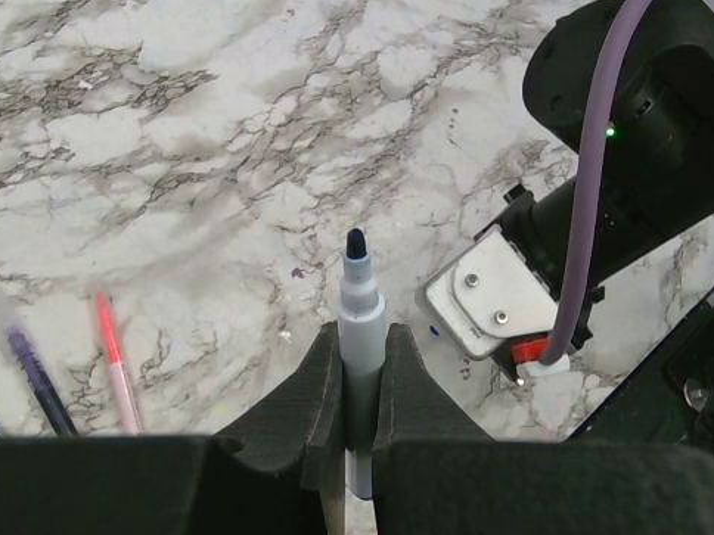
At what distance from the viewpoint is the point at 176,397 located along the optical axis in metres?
0.348

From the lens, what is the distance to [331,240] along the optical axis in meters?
0.424

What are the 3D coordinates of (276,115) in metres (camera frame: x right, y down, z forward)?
(-0.062, -0.118, 0.453)

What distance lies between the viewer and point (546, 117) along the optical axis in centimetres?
22.9

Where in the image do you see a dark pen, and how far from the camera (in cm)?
[36,379], 32.5 cm

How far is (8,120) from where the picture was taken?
0.383 metres

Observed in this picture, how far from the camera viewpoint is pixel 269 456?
0.221 ft

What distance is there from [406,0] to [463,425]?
0.555 metres

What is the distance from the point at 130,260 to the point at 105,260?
14 mm

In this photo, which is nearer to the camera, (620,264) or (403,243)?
(620,264)

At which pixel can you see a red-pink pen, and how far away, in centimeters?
(112, 352), 34.1 centimeters

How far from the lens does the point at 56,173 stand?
1.244 feet

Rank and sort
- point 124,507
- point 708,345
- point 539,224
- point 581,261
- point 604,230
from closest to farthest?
point 124,507, point 581,261, point 604,230, point 539,224, point 708,345

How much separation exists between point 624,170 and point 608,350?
0.271m

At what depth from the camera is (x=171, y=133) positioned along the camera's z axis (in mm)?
417

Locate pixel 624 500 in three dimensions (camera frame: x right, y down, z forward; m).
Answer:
(0.015, 0.013, 0.031)

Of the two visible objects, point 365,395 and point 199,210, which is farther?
point 199,210

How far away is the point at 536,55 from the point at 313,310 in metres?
0.223

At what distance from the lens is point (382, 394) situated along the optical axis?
98 mm
